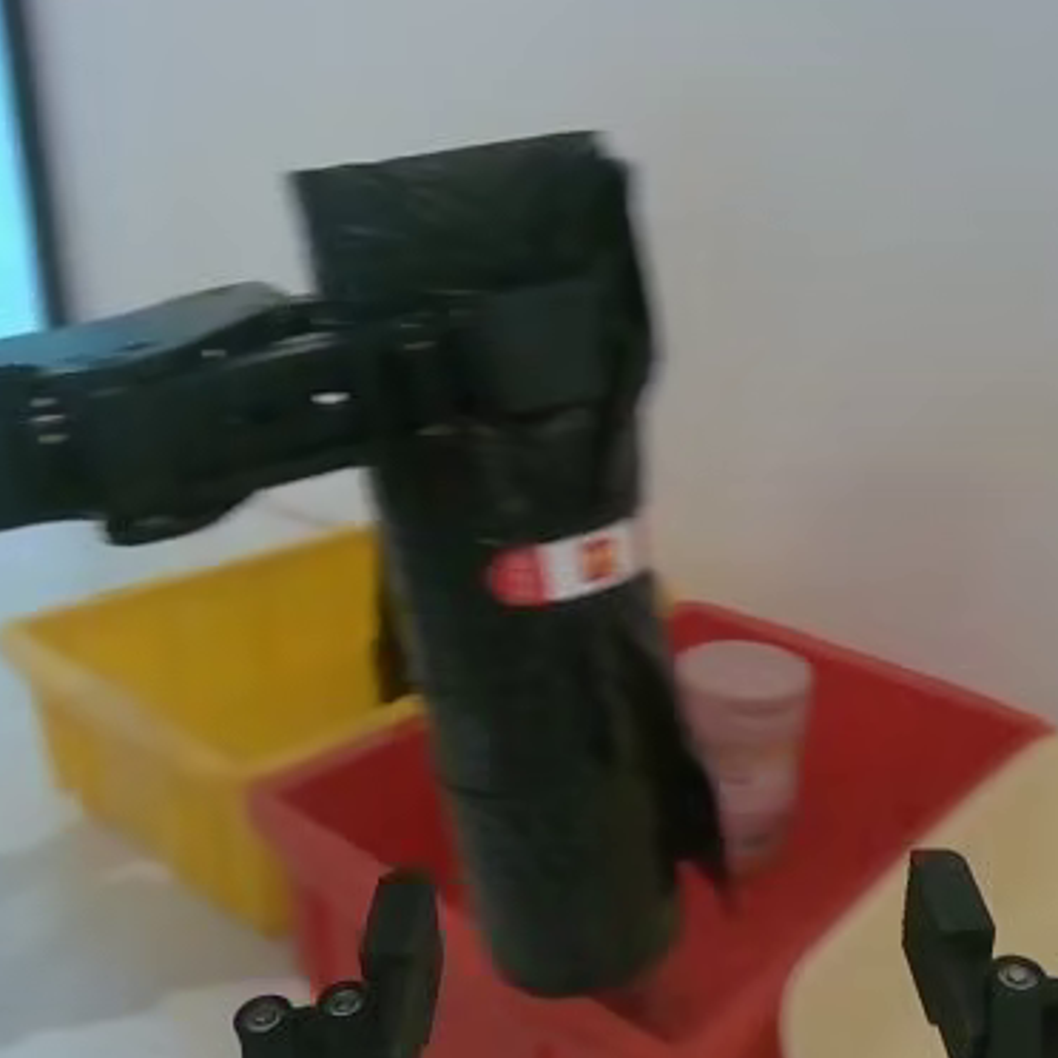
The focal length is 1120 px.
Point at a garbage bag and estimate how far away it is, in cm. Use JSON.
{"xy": [519, 578], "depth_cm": 18.7}
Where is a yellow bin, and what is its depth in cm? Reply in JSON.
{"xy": [183, 686], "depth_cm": 50.1}
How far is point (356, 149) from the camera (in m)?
0.64
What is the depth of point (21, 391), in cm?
16.1
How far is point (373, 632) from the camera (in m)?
0.51
